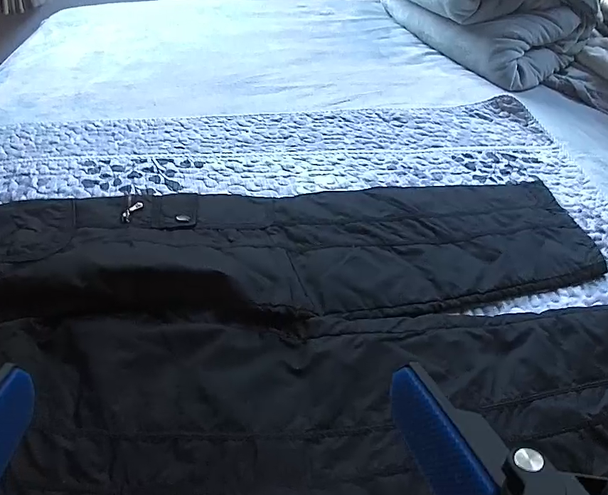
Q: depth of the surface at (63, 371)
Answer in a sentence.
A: The range from the camera to the surface at (63, 371) is 13.4 inches.
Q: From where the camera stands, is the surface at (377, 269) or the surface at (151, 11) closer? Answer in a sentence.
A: Of the surface at (377, 269) and the surface at (151, 11), the one in front from the camera's view is the surface at (377, 269).
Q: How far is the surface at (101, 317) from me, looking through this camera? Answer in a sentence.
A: The camera sees the surface at (101, 317) at a depth of 15.4 inches.
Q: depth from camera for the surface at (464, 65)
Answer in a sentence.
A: The estimated depth of the surface at (464, 65) from the camera is 45.6 inches.
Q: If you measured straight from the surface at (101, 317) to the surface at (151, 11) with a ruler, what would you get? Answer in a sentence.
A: A string stretched from the surface at (101, 317) to the surface at (151, 11) would measure 52.1 inches.
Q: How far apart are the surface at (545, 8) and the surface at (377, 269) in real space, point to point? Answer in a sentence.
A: The 3D distance between the surface at (545, 8) and the surface at (377, 269) comes to 46.3 inches.
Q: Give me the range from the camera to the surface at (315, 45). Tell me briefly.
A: The camera depth at the surface at (315, 45) is 46.1 inches.
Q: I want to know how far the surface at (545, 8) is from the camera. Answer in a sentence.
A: In this image, the depth of the surface at (545, 8) is roughly 42.3 inches.
